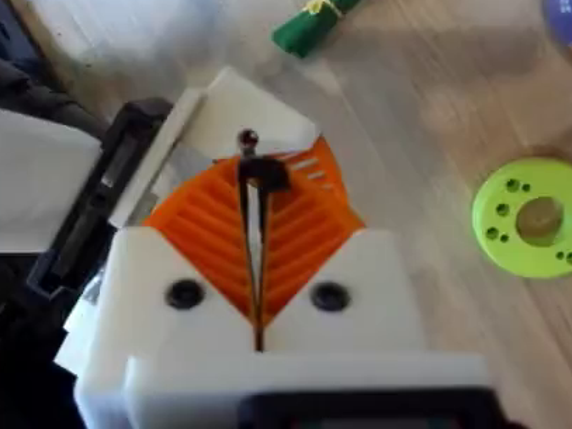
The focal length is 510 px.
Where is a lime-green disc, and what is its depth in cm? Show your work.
Pixel: (538, 215)
Edge pixels: (541, 158), (541, 277)
Apparent size = 277 - 158 = 119 px
Actual size ≈ 8.8 cm
Distance = focal length · actual size / apparent size = 510 · 8.8 / 119 = 37.7 cm
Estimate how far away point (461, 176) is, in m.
0.390
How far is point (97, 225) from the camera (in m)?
0.230
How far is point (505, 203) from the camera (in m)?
0.371
